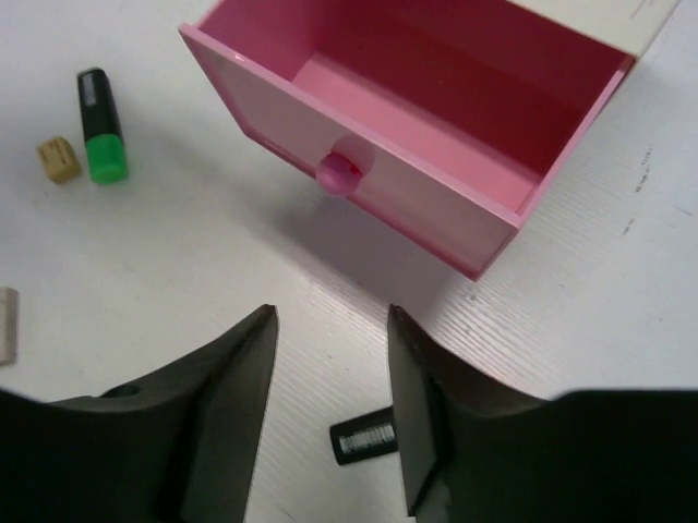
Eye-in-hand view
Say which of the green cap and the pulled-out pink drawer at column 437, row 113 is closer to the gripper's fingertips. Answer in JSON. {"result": "pulled-out pink drawer"}
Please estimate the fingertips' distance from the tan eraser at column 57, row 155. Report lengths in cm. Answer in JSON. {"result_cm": 30.8}
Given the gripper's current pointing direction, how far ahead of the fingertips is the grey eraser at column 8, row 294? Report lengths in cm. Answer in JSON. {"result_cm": 9.7}
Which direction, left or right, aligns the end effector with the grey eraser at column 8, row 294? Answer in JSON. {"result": "left"}
